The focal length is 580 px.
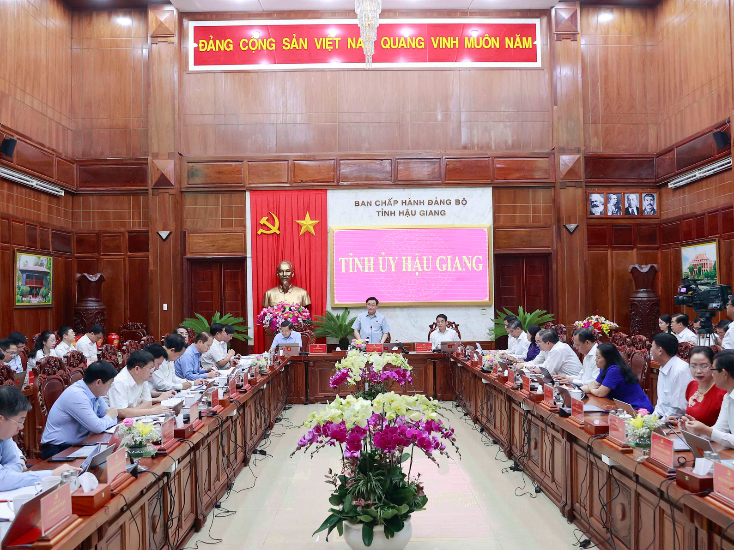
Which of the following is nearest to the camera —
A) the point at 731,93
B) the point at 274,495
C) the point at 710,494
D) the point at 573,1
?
the point at 710,494

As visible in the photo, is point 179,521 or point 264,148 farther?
point 264,148

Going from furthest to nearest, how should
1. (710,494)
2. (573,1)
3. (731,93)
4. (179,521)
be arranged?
1. (573,1)
2. (731,93)
3. (179,521)
4. (710,494)

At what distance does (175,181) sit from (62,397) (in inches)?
276

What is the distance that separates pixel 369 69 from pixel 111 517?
353 inches

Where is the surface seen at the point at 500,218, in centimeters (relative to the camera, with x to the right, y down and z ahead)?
(229, -97, 989)

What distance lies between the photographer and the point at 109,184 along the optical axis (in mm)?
9807

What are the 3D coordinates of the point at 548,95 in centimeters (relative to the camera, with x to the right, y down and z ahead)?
(313, -310, 996)

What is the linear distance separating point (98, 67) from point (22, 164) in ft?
8.66

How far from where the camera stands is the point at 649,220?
9936mm

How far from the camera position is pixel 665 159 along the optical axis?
9623 mm

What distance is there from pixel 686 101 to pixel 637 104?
91 centimetres

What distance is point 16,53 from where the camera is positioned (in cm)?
840

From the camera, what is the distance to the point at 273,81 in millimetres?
9959

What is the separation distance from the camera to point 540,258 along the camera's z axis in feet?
33.0

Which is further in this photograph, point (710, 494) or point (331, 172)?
point (331, 172)

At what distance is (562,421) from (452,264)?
6.48 metres

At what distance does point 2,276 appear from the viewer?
7.88 m

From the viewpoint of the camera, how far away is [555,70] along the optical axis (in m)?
9.83

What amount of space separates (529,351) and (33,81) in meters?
8.24

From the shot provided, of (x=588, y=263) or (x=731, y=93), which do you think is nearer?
(x=731, y=93)

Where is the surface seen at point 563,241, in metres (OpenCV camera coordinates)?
(3.31, -0.56, 9.72)

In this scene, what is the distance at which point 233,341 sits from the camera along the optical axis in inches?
391
